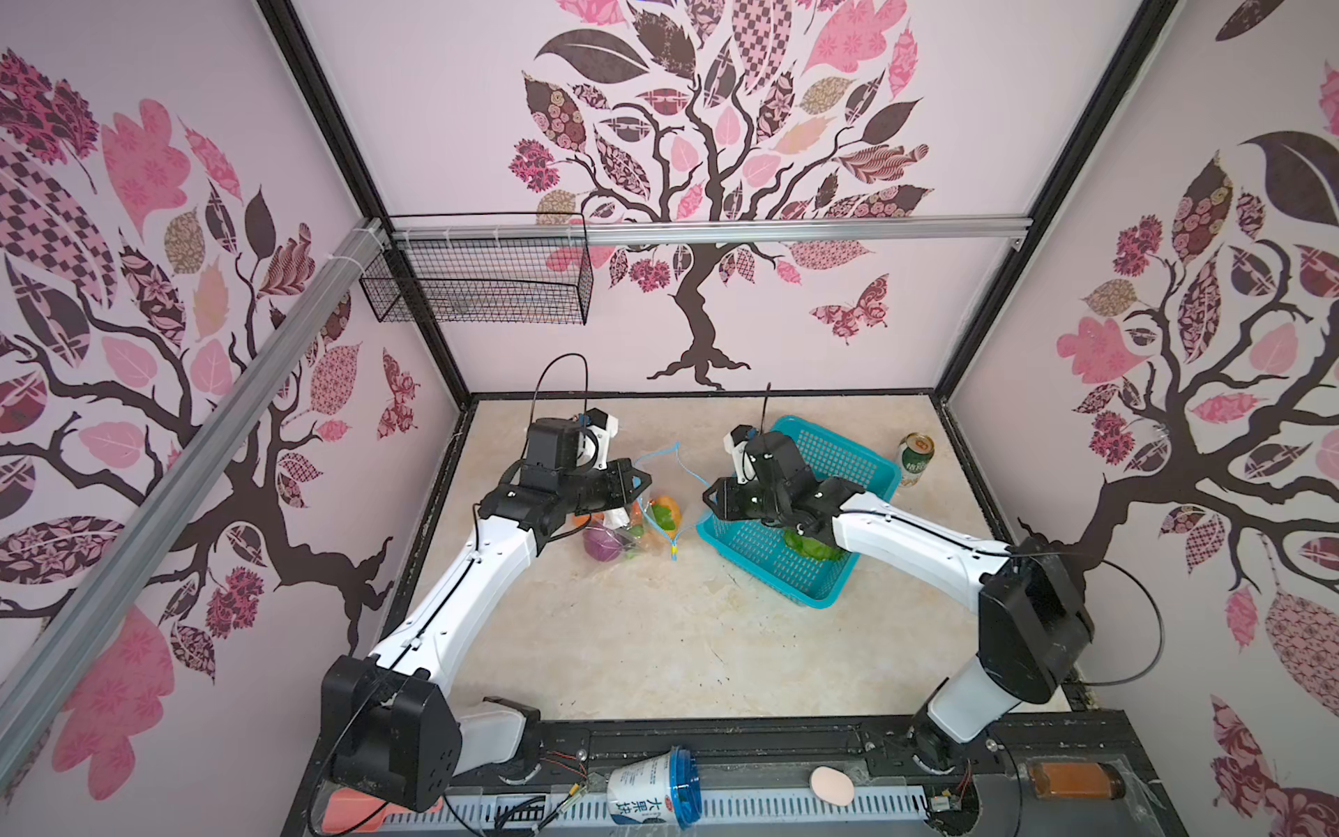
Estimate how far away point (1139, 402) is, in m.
0.746
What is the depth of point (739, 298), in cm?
108.9
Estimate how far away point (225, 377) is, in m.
0.628
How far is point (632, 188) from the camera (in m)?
0.900
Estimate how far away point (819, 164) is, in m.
0.870
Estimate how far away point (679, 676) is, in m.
0.834
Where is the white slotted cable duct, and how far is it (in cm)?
(477, 810), 72.0 cm
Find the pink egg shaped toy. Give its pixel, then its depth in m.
(832, 785), 0.721 m
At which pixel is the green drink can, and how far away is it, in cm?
(915, 451), 98.5 cm
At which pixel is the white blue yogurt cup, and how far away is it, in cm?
(665, 789), 65.6 cm
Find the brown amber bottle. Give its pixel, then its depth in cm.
(1102, 780), 69.9 cm
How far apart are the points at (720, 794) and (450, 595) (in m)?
0.519
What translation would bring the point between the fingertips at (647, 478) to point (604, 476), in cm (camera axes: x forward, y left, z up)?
-9.7, 5.4, 1.1
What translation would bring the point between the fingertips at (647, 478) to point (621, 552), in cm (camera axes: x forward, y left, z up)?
14.0, 5.8, -14.7
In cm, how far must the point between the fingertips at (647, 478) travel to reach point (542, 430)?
23.6
